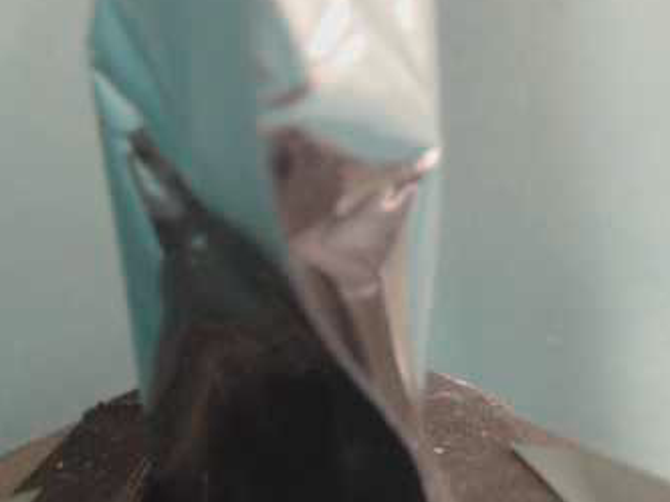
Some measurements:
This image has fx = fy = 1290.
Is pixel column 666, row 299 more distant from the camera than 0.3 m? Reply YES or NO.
NO
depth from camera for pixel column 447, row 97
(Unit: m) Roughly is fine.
Approx. 0.21 m
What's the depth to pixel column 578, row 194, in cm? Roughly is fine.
Approx. 20 cm
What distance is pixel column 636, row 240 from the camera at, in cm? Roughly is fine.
Approx. 20 cm
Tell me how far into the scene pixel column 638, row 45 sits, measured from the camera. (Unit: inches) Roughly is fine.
Approx. 9 in
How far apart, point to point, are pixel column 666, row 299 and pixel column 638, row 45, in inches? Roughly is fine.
Approx. 2 in
